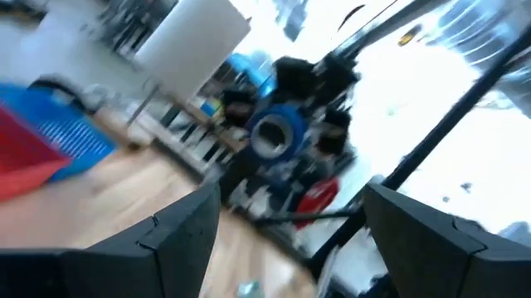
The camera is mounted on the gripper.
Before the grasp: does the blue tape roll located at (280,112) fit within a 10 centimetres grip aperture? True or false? True
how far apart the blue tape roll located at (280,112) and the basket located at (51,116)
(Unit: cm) Straight line: 42 centimetres.
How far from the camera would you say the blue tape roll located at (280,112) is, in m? Depth: 0.30 metres.
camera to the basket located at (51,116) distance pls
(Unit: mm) Maybe 456 millimetres.
